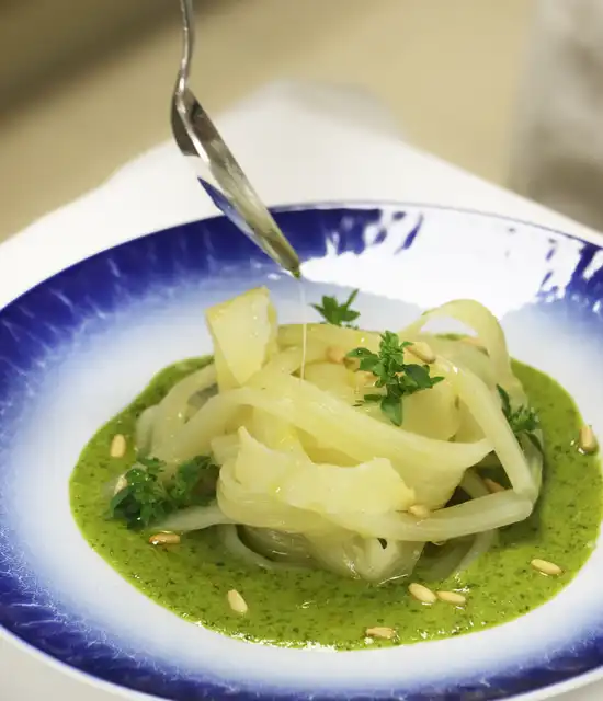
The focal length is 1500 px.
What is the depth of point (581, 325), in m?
0.641
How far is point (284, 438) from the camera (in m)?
0.552
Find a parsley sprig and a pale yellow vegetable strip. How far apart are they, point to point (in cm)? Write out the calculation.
Parsley sprig: at (160, 492), depth ≈ 56.6 cm
Pale yellow vegetable strip: at (334, 432), depth ≈ 54.4 cm
Offset in the image plane ≈ 7.0 cm
Depth offset = 56.6 - 54.4 = 2.2 cm
Total distance = √(offset in the image plane² + depth offset²) = √(7.0² + 2.2²) = 7.3 cm
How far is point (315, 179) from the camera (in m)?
0.791
